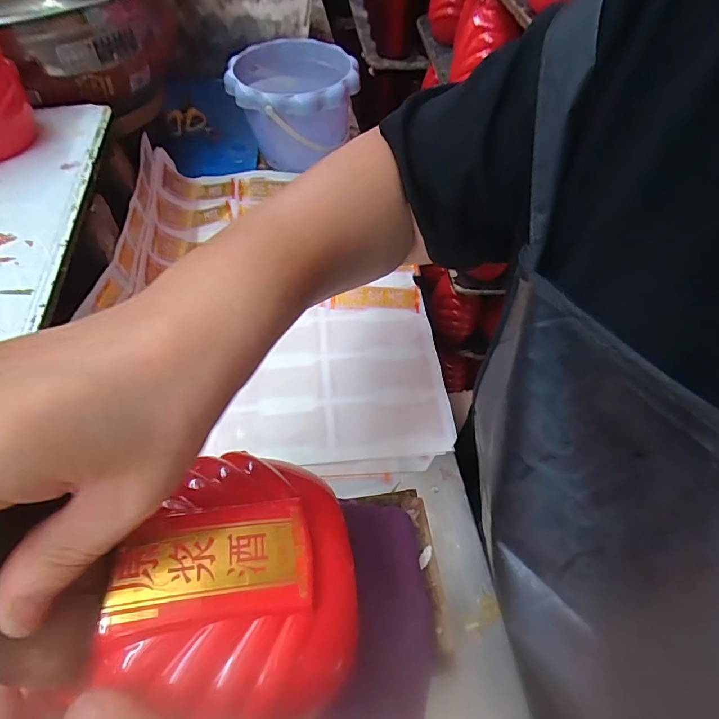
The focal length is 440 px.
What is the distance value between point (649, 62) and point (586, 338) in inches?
4.40

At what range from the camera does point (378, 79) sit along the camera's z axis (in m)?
1.212

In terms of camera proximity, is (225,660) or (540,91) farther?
(540,91)

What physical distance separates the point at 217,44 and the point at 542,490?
850 millimetres

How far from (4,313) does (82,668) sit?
0.232 meters

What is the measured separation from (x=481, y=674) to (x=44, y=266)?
0.410m

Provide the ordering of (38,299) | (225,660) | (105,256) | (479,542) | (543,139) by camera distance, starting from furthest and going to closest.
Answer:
(105,256)
(479,542)
(38,299)
(543,139)
(225,660)

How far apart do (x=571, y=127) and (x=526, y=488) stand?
17.3 centimetres

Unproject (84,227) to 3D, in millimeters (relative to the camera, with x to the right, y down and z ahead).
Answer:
(-223, -108, 360)

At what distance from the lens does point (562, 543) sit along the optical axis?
0.712 feet

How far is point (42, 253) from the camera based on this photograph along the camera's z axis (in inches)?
12.65

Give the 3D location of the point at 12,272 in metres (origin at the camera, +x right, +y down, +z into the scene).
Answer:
(-0.243, -0.061, 0.311)

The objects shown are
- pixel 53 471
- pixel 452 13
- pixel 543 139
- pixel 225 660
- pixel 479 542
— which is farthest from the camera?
pixel 452 13

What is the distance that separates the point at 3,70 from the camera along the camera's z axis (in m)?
0.355

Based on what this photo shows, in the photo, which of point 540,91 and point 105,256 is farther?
point 105,256

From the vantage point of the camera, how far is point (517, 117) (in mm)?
218

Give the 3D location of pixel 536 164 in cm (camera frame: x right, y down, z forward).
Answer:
(8.3, -9.2, 20.8)

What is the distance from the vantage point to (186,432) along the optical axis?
0.509ft

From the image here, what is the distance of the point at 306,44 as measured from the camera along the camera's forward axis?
0.611 m

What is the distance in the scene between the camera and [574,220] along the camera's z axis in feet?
0.669

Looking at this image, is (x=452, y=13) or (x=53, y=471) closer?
(x=53, y=471)

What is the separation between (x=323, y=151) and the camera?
1.932 ft

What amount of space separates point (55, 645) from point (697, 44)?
1.062ft
